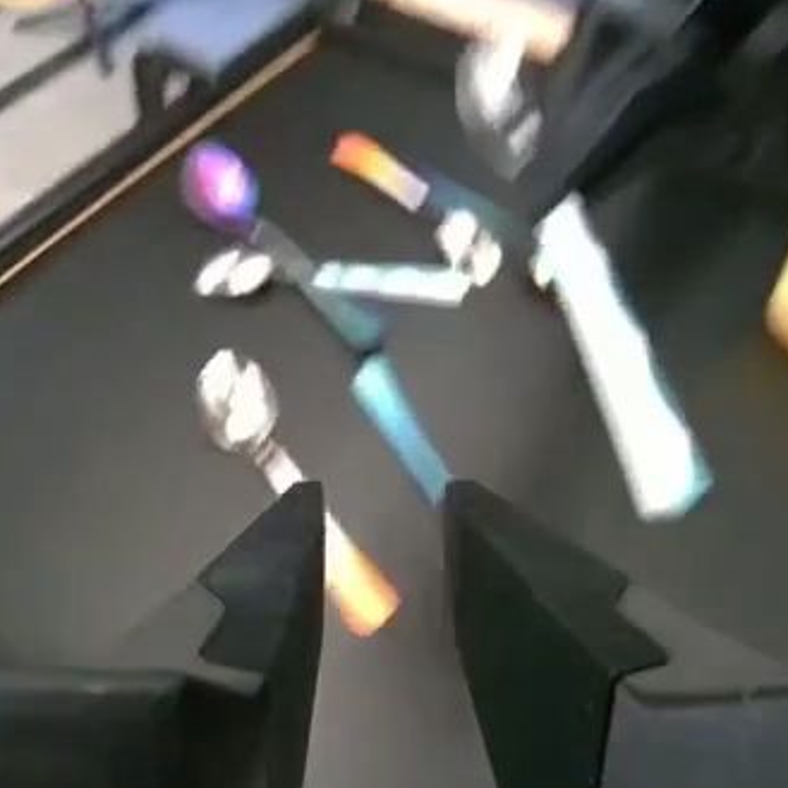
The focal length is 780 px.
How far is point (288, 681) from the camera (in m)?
0.07
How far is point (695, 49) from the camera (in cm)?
22.9
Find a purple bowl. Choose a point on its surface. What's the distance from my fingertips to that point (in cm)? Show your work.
Where the fingertips would meet: pixel (380, 512), depth ≈ 11.0 cm
Purple bowl: pixel (223, 178), depth ≈ 53.4 cm
Ahead = object depth - fingertip depth = 53.4 - 11.0 = 42.4 cm
Right of the fingertips ≈ -6.8 cm
Down from the fingertips ≈ -15.5 cm
Straight-line distance = √(ahead² + right² + down²) = √(42.4² + (-6.8)² + (-15.5)²) = 45.7 cm
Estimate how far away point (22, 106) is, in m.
1.97
